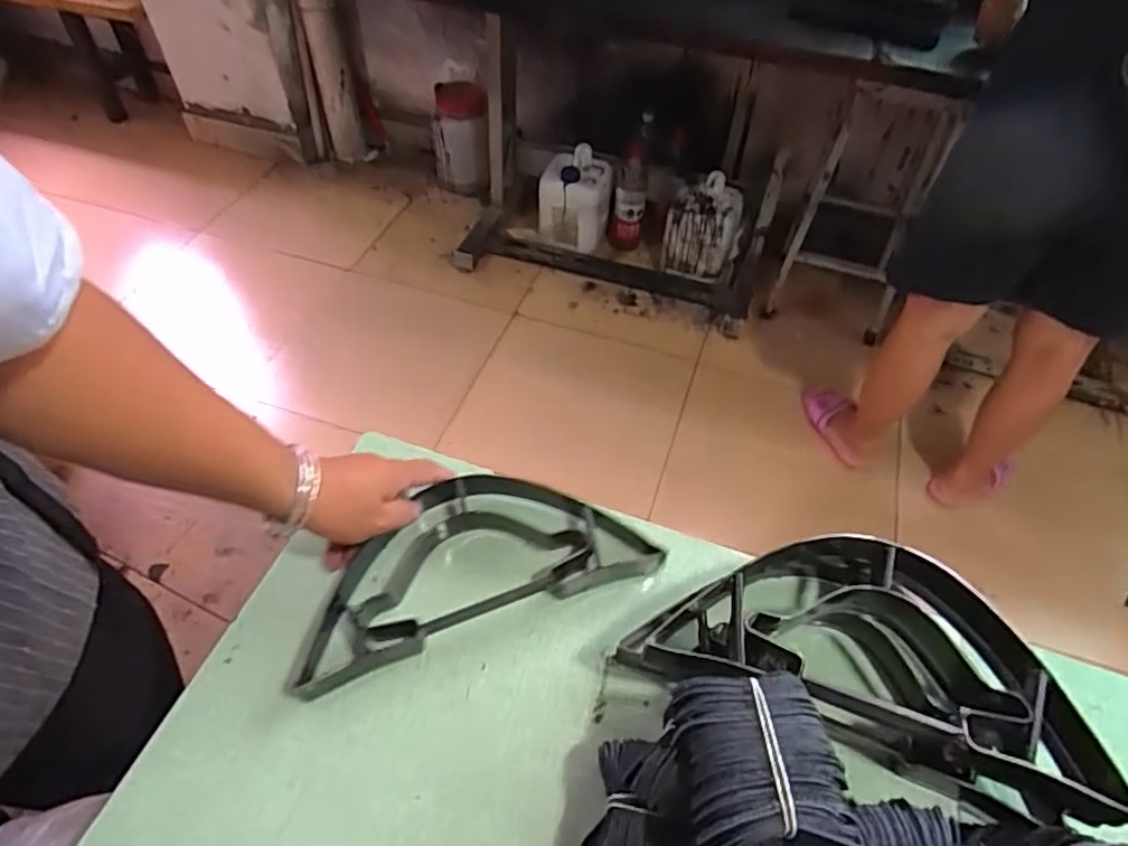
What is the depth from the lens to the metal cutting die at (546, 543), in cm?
53.7
